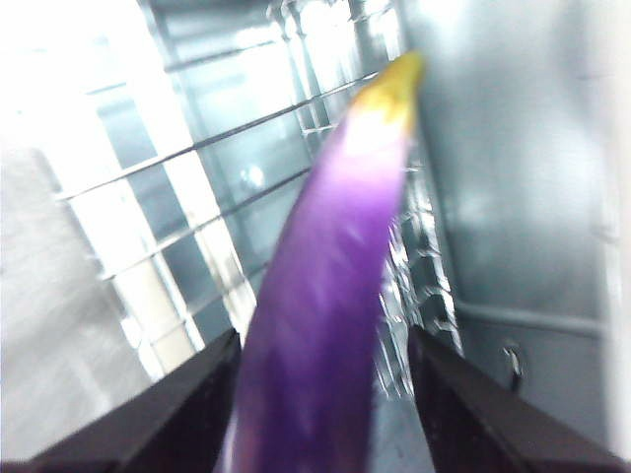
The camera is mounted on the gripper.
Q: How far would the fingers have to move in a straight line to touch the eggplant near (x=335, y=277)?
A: About 24 millimeters straight-line.
